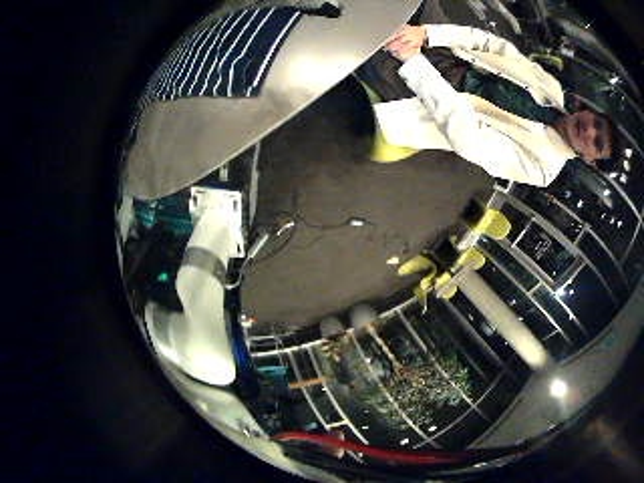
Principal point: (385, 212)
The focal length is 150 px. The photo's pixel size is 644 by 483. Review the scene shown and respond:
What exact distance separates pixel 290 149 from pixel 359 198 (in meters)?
0.65

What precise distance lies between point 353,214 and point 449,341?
18.055 ft

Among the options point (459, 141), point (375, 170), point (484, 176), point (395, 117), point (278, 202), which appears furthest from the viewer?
point (484, 176)

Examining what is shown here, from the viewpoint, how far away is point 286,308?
1.60 m

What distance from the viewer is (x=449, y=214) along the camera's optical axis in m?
2.29

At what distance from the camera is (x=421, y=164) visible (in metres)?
1.40

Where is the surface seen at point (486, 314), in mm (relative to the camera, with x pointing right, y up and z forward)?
(2154, -2208, 2481)

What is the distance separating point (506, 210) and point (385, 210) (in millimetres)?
3966

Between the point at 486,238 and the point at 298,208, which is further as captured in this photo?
the point at 486,238

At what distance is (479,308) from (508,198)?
250.8 centimetres

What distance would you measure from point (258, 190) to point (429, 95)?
1070 millimetres

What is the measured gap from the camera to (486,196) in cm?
273.9

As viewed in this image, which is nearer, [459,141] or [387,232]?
[459,141]

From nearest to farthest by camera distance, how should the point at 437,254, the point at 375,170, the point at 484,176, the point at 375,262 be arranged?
the point at 375,170 < the point at 375,262 < the point at 484,176 < the point at 437,254

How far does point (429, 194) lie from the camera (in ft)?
5.68

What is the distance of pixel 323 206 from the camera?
1.13m

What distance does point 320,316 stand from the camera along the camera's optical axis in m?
2.17

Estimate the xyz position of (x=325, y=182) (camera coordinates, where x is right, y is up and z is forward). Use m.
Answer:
(-0.439, 0.220, 1.027)

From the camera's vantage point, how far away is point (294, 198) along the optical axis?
96.7 centimetres

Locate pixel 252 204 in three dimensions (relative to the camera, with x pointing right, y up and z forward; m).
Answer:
(-0.677, 0.043, 0.606)

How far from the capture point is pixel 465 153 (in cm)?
41.8

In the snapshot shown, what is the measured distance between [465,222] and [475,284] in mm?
1618
